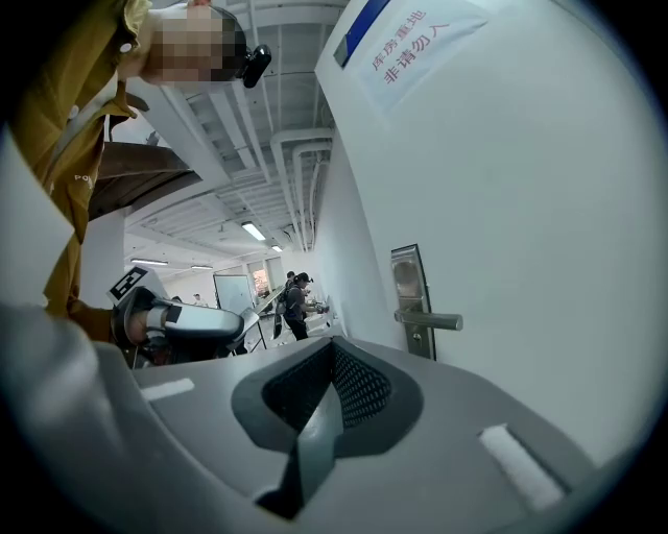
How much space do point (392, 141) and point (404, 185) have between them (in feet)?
0.335

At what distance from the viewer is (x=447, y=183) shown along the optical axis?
203mm

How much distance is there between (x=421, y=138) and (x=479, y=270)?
0.798ft

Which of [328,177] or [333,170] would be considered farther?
[328,177]

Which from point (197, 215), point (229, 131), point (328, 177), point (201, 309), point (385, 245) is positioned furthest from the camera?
point (197, 215)

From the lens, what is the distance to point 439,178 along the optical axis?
8.34 inches

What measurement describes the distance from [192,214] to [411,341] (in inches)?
122.10

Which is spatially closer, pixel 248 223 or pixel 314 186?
pixel 314 186

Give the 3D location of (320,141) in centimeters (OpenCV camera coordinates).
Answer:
(-12.4, -110.3, 119.8)

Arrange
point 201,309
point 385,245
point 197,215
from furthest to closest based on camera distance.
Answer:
point 197,215
point 385,245
point 201,309

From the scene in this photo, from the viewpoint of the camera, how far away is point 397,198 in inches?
11.97

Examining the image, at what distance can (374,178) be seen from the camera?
1.140ft

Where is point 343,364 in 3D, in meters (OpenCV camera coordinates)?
(0.006, 0.062, 0.089)

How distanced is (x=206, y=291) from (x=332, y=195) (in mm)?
4875

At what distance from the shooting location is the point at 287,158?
1.334m

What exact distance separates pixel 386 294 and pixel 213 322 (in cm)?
36.2

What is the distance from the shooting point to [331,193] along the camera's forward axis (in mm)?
1620

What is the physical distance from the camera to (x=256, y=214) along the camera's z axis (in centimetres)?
259.4

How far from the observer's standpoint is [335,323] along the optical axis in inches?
111.52

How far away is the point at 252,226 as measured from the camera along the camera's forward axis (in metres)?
2.650

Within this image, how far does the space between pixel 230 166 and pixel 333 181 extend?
1180mm

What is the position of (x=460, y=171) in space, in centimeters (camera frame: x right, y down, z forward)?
(18.8, -13.9, 17.8)

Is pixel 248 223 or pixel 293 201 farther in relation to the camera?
pixel 248 223
